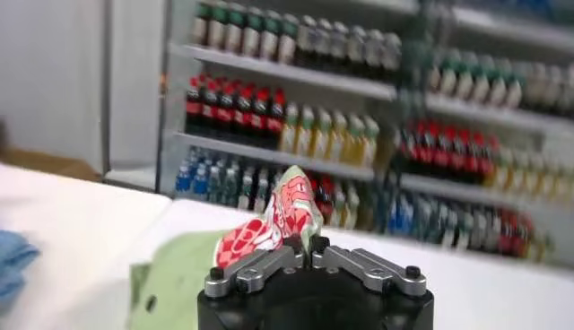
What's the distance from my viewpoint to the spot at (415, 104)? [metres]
1.156 metres.
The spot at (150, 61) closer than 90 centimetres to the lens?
No.
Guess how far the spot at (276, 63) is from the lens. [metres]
1.241 metres.
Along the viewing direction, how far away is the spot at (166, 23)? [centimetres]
109.3 centimetres.
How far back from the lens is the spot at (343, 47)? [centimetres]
121.8 centimetres.
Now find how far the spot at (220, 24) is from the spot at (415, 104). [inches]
33.2 inches.
